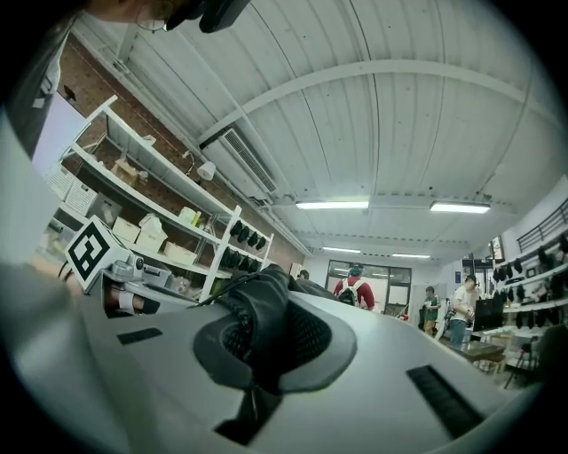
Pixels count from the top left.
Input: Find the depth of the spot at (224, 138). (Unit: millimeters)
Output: 1537
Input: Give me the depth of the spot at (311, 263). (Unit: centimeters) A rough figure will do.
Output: 557
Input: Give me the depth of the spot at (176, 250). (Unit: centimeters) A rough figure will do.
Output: 117
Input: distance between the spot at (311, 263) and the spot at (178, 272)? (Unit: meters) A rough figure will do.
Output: 4.89
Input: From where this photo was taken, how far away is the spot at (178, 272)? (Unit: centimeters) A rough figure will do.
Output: 167
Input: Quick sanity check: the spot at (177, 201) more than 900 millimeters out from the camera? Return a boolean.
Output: True
